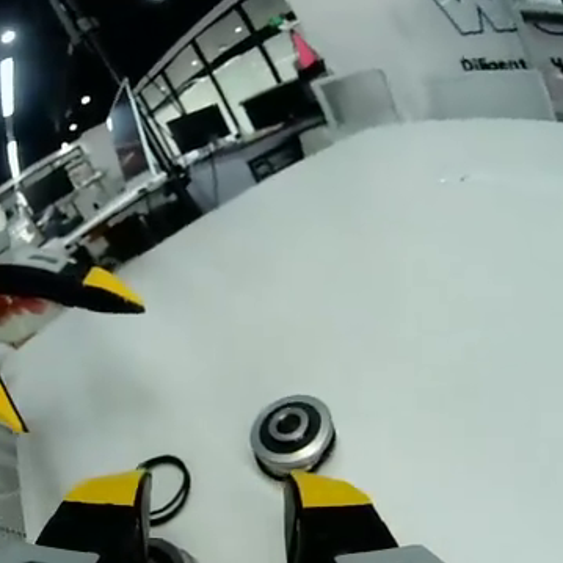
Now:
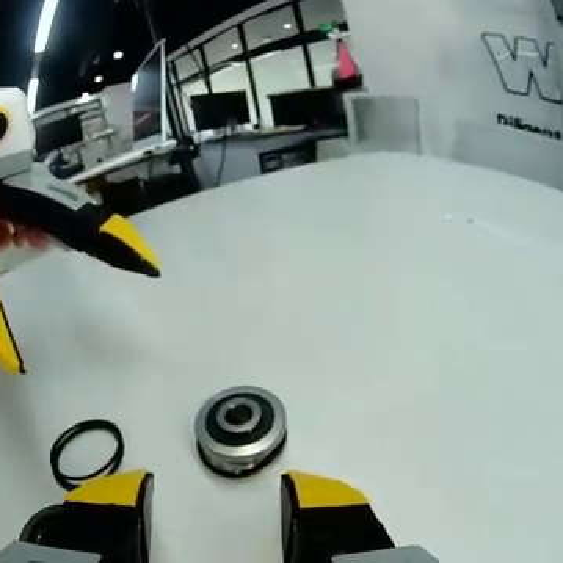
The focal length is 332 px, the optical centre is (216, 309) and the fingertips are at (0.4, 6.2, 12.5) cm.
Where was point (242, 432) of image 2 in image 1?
[294, 439]
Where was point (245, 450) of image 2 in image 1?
[299, 455]
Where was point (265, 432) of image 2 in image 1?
[315, 434]
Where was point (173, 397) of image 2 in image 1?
[220, 420]
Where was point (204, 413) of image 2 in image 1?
[257, 428]
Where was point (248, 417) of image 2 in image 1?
[297, 425]
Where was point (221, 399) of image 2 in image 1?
[270, 412]
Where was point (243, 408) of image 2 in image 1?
[292, 417]
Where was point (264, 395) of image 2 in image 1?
[308, 402]
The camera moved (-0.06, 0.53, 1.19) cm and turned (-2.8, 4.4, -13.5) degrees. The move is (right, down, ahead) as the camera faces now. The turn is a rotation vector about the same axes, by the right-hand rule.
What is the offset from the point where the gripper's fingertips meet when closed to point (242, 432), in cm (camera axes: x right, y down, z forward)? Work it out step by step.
Same point in image 1: (294, 439)
Lens distortion: too large to triangulate
Depth ≈ 13.4 cm
Right of the camera ≈ 1.1 cm
Down from the camera ≈ 5.2 cm
From the fingertips = (right, down, depth) - fingertips = (1.1, 5.2, 13.4) - (0.4, 6.2, 12.5) = (0.7, -1.0, 0.9) cm
Would the fingertips close on that exact spot? maybe
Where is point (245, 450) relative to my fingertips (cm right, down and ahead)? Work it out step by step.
Same point in image 1: (299, 455)
Lens distortion: too large to triangulate
Depth ≈ 13.0 cm
Right of the camera ≈ 1.2 cm
Down from the camera ≈ 5.9 cm
From the fingertips = (right, down, depth) - fingertips = (1.2, 5.9, 13.0) - (0.4, 6.2, 12.5) = (0.8, -0.3, 0.5) cm
Would the fingertips close on that exact spot? yes
